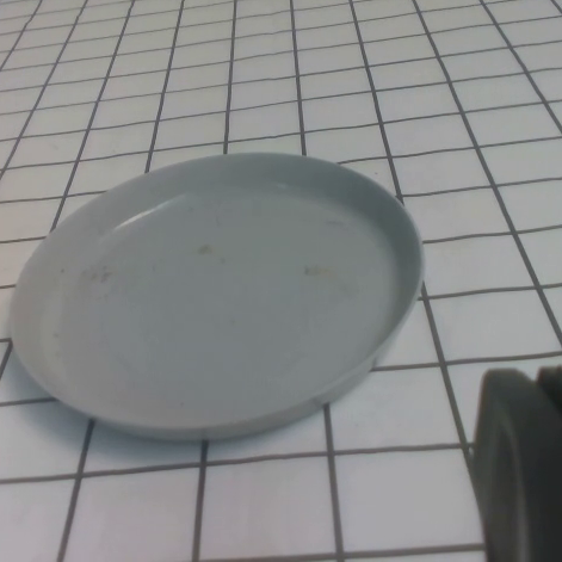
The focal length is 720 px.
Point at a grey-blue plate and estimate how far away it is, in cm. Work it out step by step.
Position in the image: (226, 292)
Edge pixels: (12, 321), (422, 273)
Size in the image = sqrt((422 - 12)**2 + (321 - 273)**2) = 413 px
Real size ~ 18.3 cm
Distance = focal length * real size / size in the image = 720 * 18.3 / 413 = 31.9 cm
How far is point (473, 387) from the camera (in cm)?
28.5
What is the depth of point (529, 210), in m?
0.363
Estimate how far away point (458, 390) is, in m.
0.284
